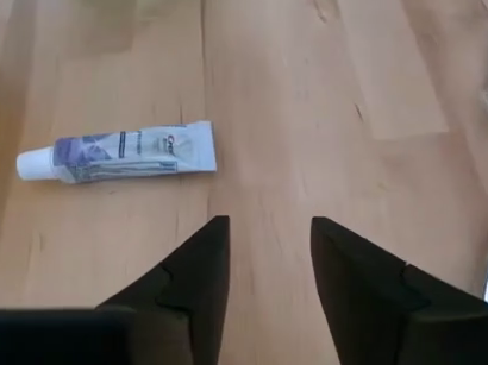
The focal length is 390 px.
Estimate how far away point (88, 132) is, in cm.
22.4
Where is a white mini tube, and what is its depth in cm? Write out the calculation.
Position in the image: (161, 150)
Edge pixels: (16, 163), (213, 146)
Apparent size = √((213 − 16)² + (163 − 146)²) = 198 px
Actual size ≈ 10.1 cm
Distance from the camera = focal length × actual size ÷ apparent size = 390 × 10.1 ÷ 198 = 19.9 cm
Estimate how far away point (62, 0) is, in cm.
27.7
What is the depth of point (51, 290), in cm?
18.5
